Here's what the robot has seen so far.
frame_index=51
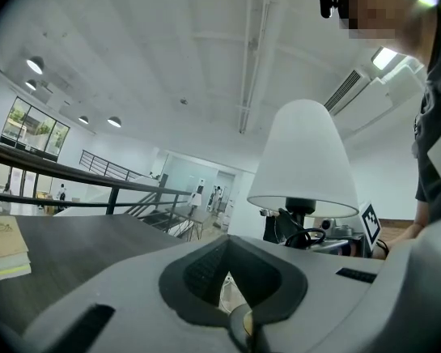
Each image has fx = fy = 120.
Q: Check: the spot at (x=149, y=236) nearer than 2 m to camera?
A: Yes
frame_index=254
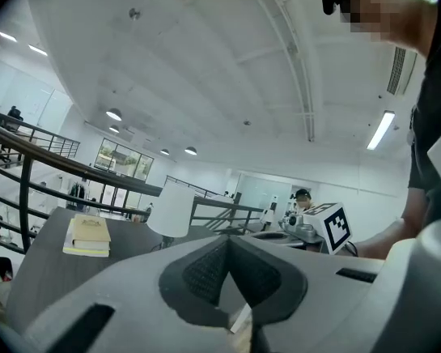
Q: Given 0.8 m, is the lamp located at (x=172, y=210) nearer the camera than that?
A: Yes
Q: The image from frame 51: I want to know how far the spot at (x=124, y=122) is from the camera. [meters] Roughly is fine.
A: Approx. 4.3 m
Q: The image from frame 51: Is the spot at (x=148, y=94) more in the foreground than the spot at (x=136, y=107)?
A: Yes
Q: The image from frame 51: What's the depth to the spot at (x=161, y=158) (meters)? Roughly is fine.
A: Approx. 4.9 m
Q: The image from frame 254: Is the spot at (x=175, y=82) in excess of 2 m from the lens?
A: Yes
